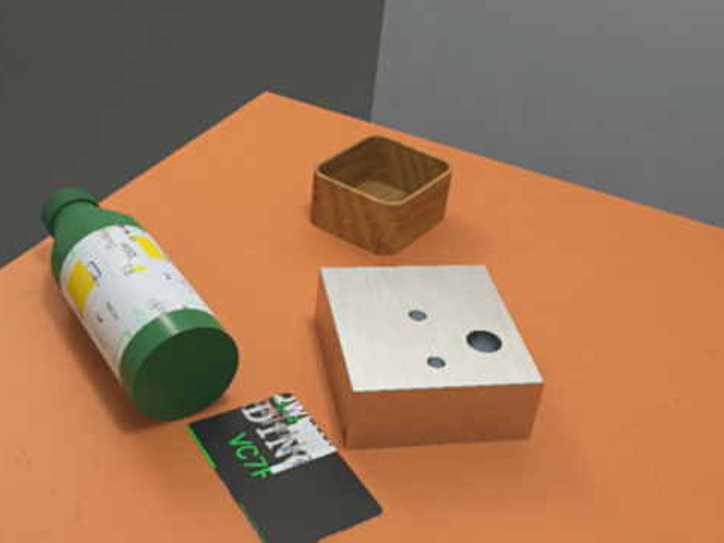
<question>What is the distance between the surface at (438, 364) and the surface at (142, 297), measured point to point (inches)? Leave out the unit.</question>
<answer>5.4</answer>
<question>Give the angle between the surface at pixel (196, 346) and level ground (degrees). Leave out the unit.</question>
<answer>90</answer>
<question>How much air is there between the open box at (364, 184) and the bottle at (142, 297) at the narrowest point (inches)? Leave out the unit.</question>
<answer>4.6</answer>
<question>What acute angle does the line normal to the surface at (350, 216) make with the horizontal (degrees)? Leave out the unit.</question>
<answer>0</answer>
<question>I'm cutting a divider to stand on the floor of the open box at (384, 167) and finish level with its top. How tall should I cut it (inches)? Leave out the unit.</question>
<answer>1.3</answer>
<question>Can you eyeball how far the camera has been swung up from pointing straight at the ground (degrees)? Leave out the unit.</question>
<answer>56</answer>
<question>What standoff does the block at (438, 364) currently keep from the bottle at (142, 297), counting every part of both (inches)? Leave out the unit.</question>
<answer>1.8</answer>
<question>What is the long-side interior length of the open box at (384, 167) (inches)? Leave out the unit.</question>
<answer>2.8</answer>
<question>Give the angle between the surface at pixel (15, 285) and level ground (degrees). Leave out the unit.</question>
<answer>0</answer>
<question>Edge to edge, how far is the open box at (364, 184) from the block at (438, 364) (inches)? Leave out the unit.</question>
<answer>2.5</answer>
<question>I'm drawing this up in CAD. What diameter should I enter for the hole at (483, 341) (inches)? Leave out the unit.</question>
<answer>0.7</answer>
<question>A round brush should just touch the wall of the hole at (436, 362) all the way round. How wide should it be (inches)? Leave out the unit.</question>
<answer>0.3</answer>
